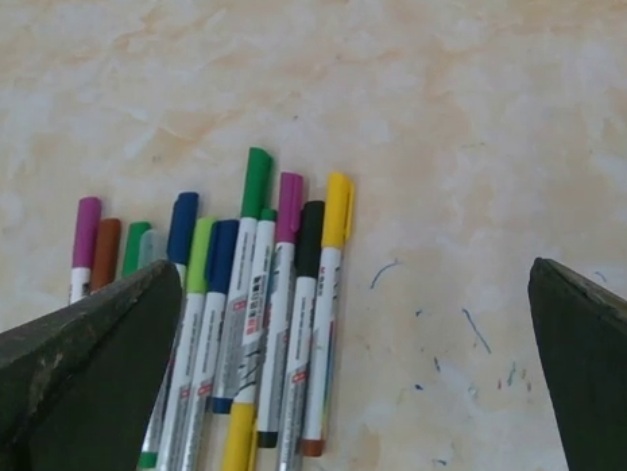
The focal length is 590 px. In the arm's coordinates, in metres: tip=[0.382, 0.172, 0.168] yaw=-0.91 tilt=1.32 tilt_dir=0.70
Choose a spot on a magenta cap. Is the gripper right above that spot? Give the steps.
Magenta cap: pixel (291, 188)
Going straight down, the gripper lands at: (412, 366)
Gap right in the picture ≈ -0.062 m
Gap up in the picture ≈ 0.093 m
Picture right, in the arm's axes = (cos(yaw), sin(yaw)) = (cos(-0.91), sin(-0.91)) = (0.614, -0.790)
Picture up, in the arm's axes = (-sin(yaw), cos(yaw)) = (0.790, 0.614)
Move = gap right · picture right + gap up · picture up = -0.062 · (0.614, -0.790) + 0.093 · (0.790, 0.614) = (0.035, 0.106) m
New position = tip + move = (0.382, 0.172) + (0.035, 0.106) = (0.417, 0.278) m
Distance to move = √(0.035² + 0.106²) = 0.112 m
Lined up (within 0.02 m)? 0.112 ≥ 0.02, so no
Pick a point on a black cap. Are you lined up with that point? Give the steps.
Black cap: pixel (308, 248)
Going straight down, the gripper lands at: (412, 366)
Gap right in the picture ≈ -0.052 m
Gap up in the picture ≈ 0.059 m
Picture right, in the arm's axes = (cos(yaw), sin(yaw)) = (cos(-0.91), sin(-0.91)) = (0.614, -0.790)
Picture up, in the arm's axes = (-sin(yaw), cos(yaw)) = (0.790, 0.614)
Move = gap right · picture right + gap up · picture up = -0.052 · (0.614, -0.790) + 0.059 · (0.790, 0.614) = (0.015, 0.077) m
New position = tip + move = (0.382, 0.172) + (0.015, 0.077) = (0.397, 0.249) m
Distance to move = √(0.015² + 0.077²) = 0.078 m
Lined up (within 0.02 m)? 0.078 ≥ 0.02, so no
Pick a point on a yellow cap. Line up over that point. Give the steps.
Yellow cap: pixel (339, 190)
Going straight down, the gripper lands at: (412, 366)
Gap right in the picture ≈ -0.035 m
Gap up in the picture ≈ 0.090 m
Picture right, in the arm's axes = (cos(yaw), sin(yaw)) = (cos(-0.91), sin(-0.91)) = (0.614, -0.790)
Picture up, in the arm's axes = (-sin(yaw), cos(yaw)) = (0.790, 0.614)
Move = gap right · picture right + gap up · picture up = -0.035 · (0.614, -0.790) + 0.090 · (0.790, 0.614) = (0.050, 0.083) m
New position = tip + move = (0.382, 0.172) + (0.050, 0.083) = (0.432, 0.255) m
Distance to move = √(0.050² + 0.083²) = 0.097 m
Lined up to begin with (within 0.02 m)? 0.097 ≥ 0.02, so no
